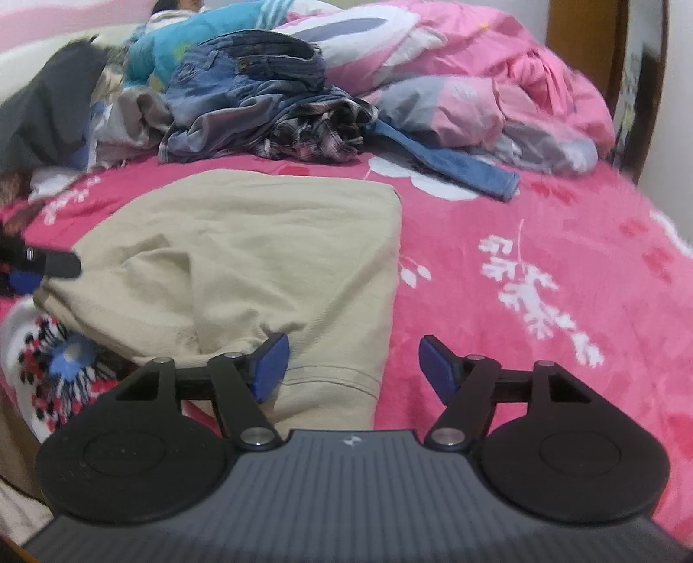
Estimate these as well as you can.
**Range to the point at (345, 144)? Use cm. Leave out the unit.**
46.2

**From where the camera sits, does the point at (186, 351) lie nearer than the point at (345, 260)? Reply YES or NO.**
YES

**what's the real distance the point at (428, 301) to the point at (584, 232)
Use cm. Leave out the unit.**
30.9

**Which is nearer to us in this shot, the point at (149, 373) or the point at (361, 278)?**
point at (149, 373)

